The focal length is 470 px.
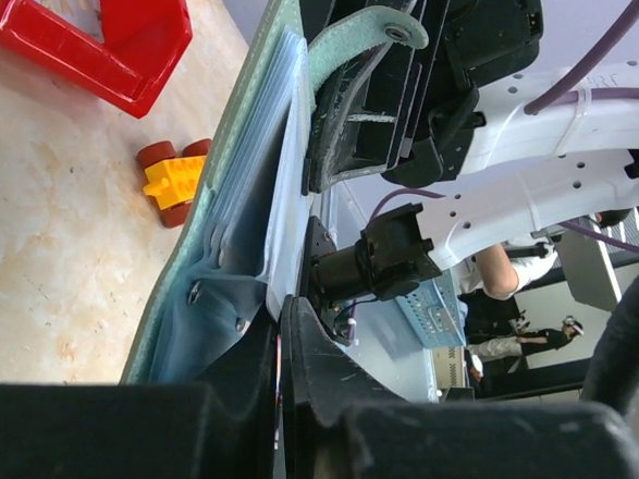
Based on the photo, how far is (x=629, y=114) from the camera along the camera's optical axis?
1.163 feet

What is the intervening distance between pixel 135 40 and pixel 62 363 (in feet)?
0.737

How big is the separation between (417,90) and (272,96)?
13.0 centimetres

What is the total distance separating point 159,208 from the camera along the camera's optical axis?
1.153 feet

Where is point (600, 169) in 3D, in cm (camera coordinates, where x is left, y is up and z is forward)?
(-24.8, 6.2, 43.5)

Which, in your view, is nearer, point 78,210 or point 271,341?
point 271,341

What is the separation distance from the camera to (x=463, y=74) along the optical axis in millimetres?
293

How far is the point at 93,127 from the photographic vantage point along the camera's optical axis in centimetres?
31.3

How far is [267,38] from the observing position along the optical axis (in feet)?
0.368

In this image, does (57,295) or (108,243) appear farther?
(108,243)

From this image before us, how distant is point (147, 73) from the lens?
0.313 metres

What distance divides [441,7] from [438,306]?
758 millimetres

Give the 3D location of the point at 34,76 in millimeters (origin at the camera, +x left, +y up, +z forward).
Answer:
(176, 101, 277)

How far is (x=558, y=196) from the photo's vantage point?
17.72 inches

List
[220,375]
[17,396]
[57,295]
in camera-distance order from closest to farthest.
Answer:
[17,396] < [220,375] < [57,295]

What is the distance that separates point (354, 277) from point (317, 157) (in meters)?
0.402

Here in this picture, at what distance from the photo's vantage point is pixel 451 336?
3.221 ft
